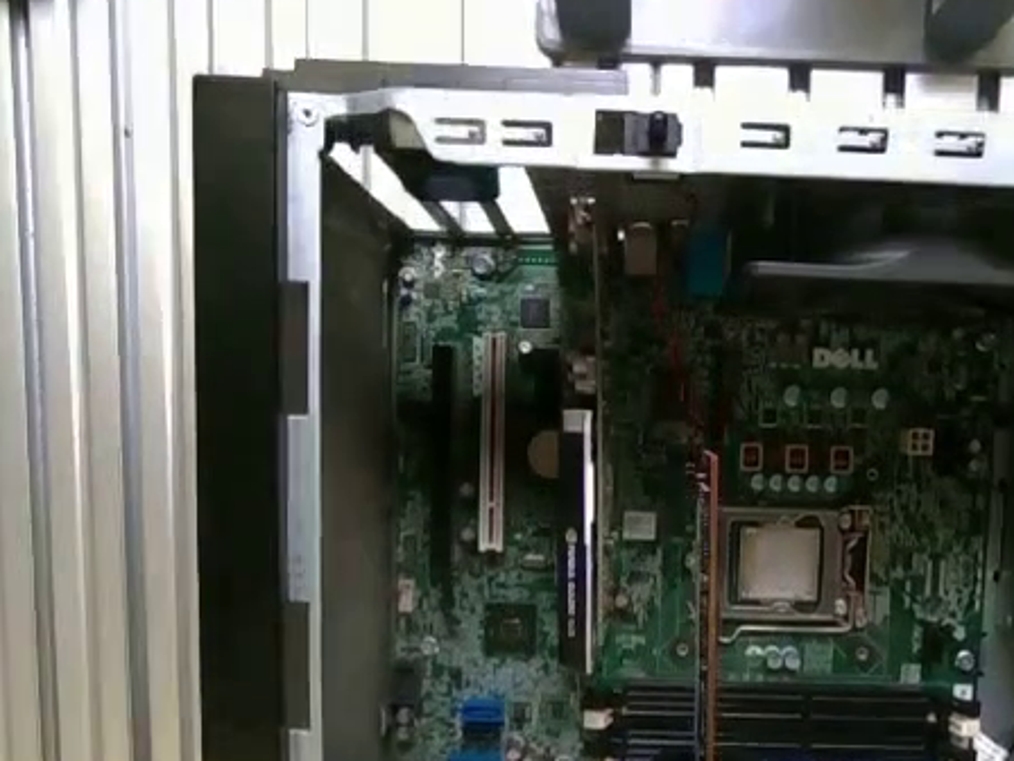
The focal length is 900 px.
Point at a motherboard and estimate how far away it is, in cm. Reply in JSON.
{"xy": [569, 399], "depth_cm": 31.0}
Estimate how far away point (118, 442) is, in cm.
37.6
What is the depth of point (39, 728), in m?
0.39
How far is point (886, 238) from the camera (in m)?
0.22
